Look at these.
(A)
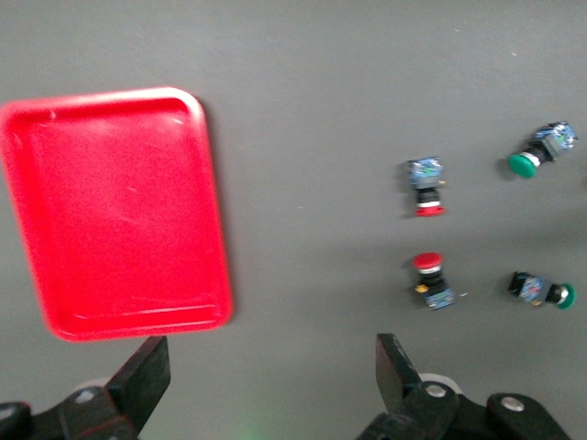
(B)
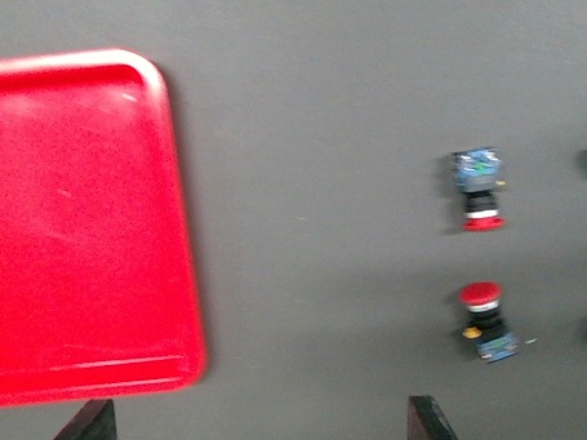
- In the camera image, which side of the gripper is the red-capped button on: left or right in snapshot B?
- Right.
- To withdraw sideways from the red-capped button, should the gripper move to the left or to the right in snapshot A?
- Left.
